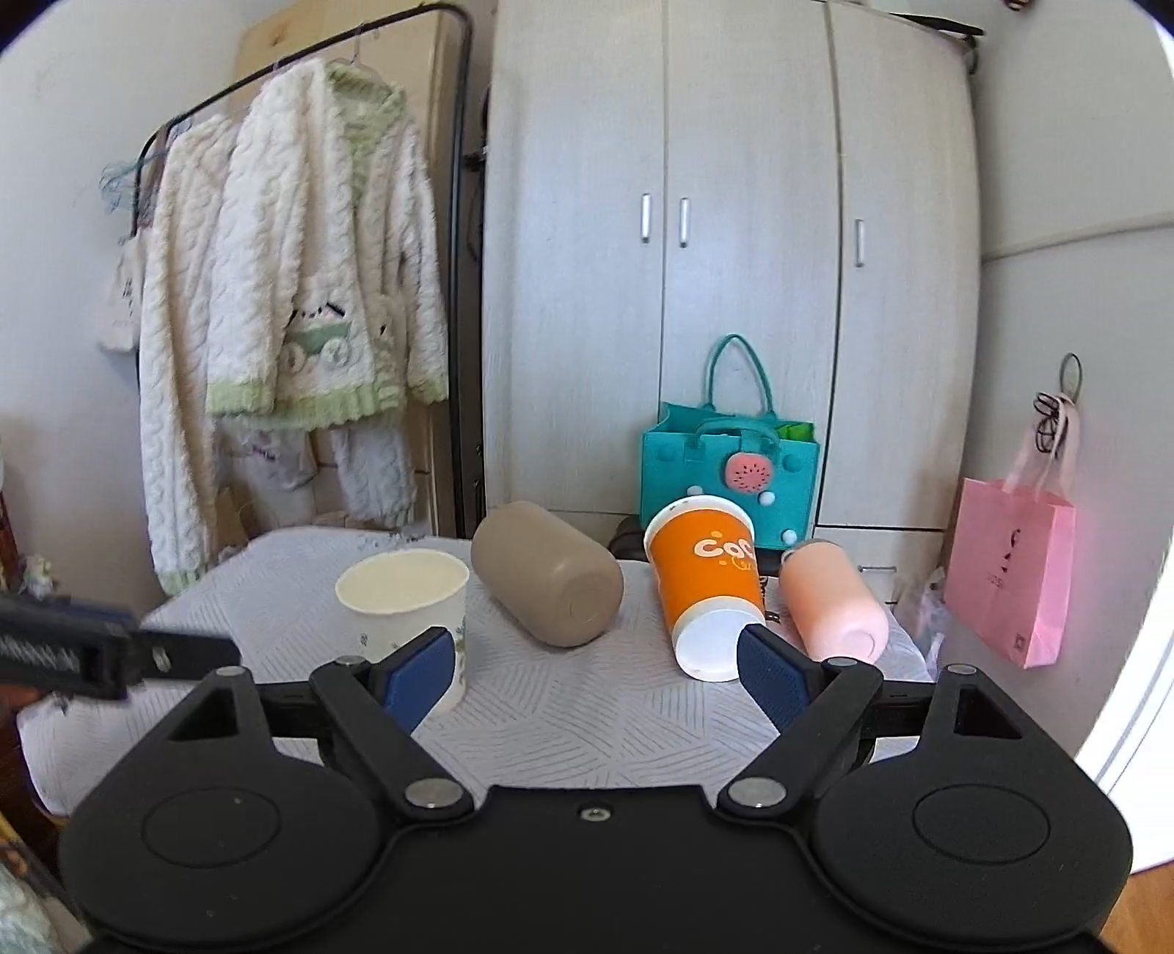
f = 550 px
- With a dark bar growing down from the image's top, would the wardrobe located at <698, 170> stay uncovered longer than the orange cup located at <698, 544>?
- No
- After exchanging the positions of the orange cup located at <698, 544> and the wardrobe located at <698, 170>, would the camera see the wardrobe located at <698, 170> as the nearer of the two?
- Yes
